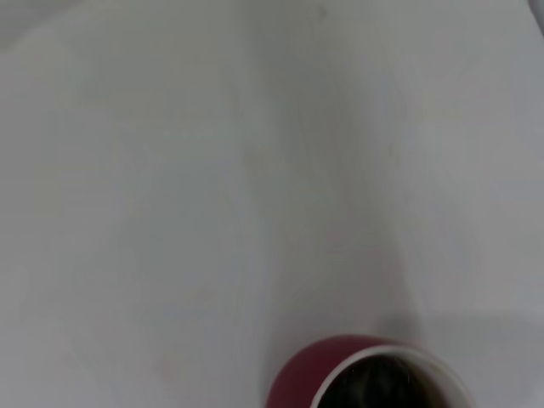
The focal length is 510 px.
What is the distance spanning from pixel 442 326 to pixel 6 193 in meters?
0.271

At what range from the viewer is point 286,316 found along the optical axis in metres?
0.306

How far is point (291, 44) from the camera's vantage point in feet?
1.178

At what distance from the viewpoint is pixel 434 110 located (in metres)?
0.365

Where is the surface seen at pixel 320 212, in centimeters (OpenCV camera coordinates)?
(2.7, 0.4, 32.8)

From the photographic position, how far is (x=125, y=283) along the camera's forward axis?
0.966 ft

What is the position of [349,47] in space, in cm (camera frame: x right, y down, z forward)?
(5.1, -11.2, 36.7)

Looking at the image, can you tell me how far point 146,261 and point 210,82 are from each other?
4.89 inches

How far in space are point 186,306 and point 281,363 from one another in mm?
64

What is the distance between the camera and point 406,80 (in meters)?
0.368

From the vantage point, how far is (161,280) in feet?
0.980

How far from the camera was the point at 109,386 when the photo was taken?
0.278 meters

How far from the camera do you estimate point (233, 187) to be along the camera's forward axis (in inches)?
12.70

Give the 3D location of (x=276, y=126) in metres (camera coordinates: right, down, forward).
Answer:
(-0.001, -0.052, 0.340)

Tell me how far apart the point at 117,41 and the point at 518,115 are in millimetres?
284

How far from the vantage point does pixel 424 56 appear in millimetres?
376

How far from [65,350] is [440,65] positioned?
310 mm

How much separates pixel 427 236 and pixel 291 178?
97 millimetres
